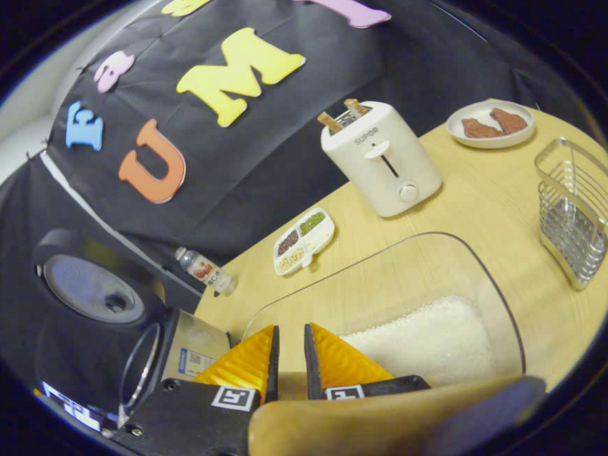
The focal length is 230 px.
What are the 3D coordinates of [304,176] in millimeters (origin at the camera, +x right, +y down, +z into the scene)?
(2, -178, 661)

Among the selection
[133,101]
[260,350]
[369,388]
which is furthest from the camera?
[133,101]

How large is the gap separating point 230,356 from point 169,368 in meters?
0.171

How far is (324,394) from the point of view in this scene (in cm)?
6.0

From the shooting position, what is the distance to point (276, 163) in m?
0.645

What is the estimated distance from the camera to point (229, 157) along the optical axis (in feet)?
2.120

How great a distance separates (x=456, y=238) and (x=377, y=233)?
0.139 m

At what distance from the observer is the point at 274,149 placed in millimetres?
624

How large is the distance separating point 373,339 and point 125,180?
88.9 cm

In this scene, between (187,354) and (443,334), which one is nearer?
(443,334)

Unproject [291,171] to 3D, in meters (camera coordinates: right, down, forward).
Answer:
(-0.036, -0.194, 0.654)

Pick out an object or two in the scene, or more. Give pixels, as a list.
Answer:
- light wooden table (486, 193)

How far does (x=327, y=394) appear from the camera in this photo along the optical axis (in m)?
0.058

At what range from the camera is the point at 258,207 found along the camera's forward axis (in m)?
0.727

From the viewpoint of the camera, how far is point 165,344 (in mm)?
197

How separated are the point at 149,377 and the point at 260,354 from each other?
0.200 meters

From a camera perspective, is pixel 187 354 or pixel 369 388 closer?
pixel 369 388

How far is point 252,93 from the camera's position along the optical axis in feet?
1.759
